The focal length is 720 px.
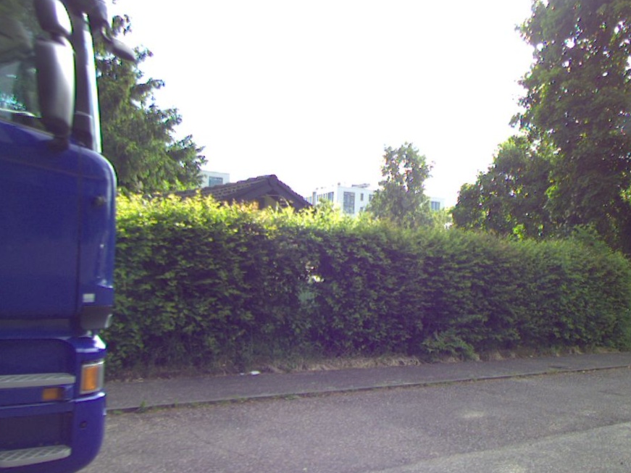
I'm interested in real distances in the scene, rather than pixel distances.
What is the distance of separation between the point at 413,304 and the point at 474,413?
4153 mm

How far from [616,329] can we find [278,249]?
9470 millimetres

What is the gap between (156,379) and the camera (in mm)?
8645

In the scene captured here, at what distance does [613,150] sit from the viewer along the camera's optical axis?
65.2ft

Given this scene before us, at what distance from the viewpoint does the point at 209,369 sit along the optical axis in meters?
9.32

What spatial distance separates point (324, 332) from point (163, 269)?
9.53 ft

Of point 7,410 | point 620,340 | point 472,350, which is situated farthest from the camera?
point 620,340

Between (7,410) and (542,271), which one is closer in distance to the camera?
(7,410)

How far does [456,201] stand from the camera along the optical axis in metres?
28.9

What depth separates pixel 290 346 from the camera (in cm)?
1040

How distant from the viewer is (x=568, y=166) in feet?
70.3

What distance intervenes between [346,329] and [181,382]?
126 inches

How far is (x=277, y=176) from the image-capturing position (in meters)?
13.6

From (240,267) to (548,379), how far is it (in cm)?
496

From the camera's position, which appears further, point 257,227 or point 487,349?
point 487,349

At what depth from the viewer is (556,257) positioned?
14.3m

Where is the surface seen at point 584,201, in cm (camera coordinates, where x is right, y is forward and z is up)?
(879, 2347, 108)

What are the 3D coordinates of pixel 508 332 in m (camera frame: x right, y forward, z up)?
(3.63, 13.32, -1.74)

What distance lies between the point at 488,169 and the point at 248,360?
21.7 m

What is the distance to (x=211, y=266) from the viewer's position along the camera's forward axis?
9229 mm

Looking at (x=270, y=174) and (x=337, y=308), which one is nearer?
(x=337, y=308)

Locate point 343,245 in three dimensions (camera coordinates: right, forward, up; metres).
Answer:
(0.43, 10.90, -0.14)

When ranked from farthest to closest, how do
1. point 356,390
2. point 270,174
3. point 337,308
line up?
point 270,174 > point 337,308 > point 356,390
